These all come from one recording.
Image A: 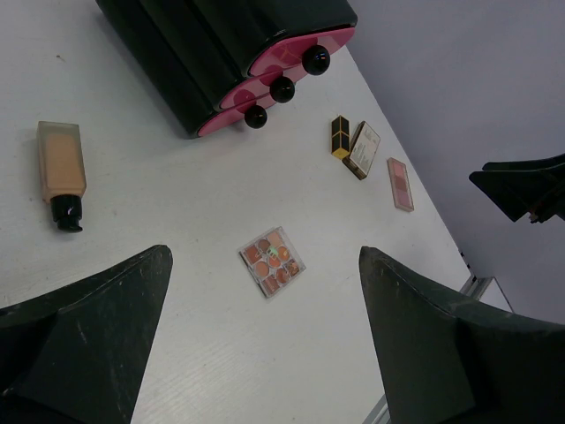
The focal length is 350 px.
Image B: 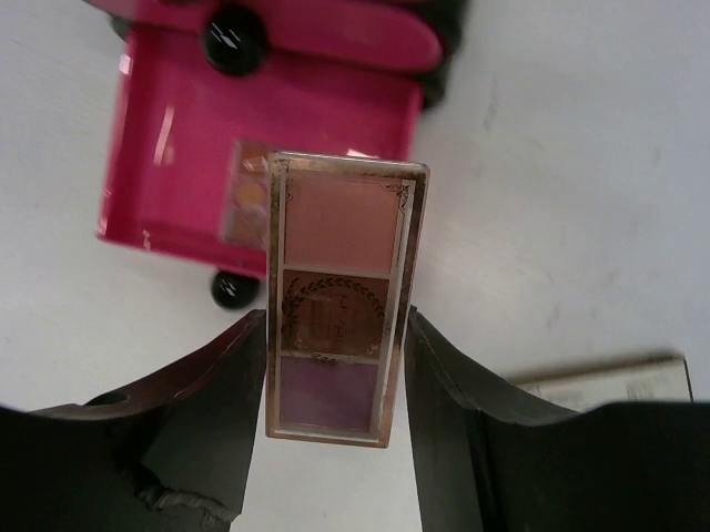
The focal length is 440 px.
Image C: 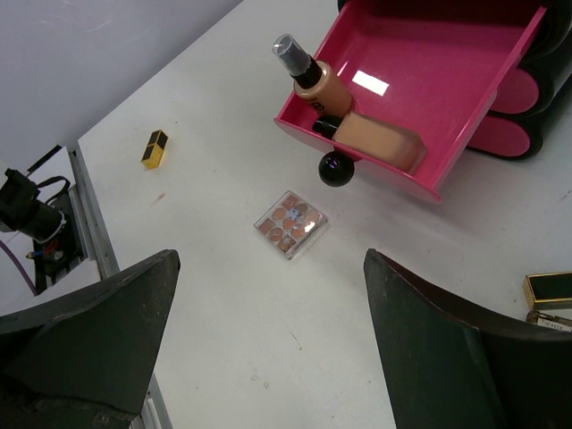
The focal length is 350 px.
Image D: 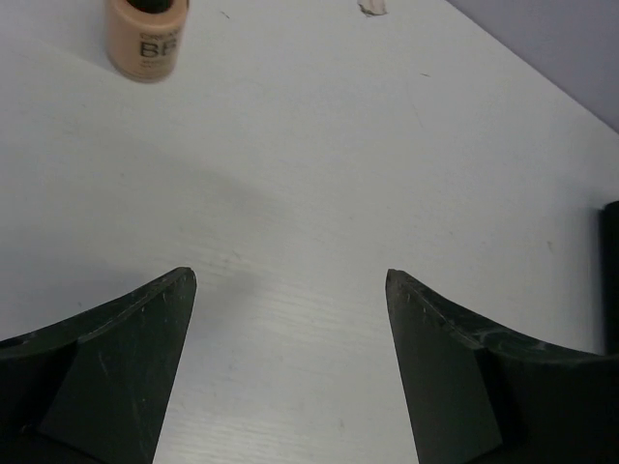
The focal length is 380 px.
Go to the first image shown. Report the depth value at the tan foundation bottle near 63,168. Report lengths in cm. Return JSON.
{"result_cm": 29.9}
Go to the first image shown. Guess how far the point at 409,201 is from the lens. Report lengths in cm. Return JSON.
{"result_cm": 67.0}
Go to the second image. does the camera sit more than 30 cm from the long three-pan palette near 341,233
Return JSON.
{"result": false}
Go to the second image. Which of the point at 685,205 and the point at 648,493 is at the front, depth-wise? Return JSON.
{"result": "point at 648,493"}
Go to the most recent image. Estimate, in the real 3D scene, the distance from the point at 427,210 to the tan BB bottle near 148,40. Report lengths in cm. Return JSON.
{"result_cm": 21.5}
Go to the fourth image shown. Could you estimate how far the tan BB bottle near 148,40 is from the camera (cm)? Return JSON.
{"result_cm": 17.6}
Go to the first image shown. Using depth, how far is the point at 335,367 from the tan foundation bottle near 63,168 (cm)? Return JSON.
{"result_cm": 37.5}
